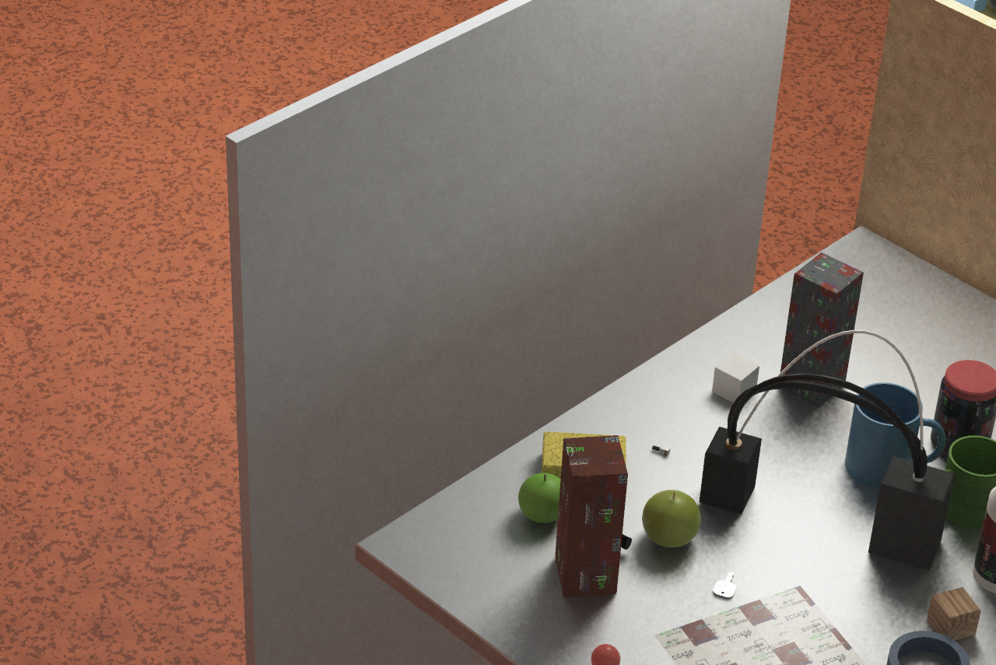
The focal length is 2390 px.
What's the camera's distance to the box at (x=819, y=318) in m? Return JSON.
Answer:
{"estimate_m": 3.19}
Camera-to-block at (x=734, y=377) range in m? Return JSON.
Answer:
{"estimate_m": 3.25}
Which is closer: the key at (x=725, y=588), the surface at (x=722, y=304)? Return JSON.
Answer:
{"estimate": "key at (x=725, y=588)"}
how far is it the box at (x=819, y=318) to the block at (x=734, y=377)
Give it in m. Return JSON.
Answer:
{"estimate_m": 0.14}
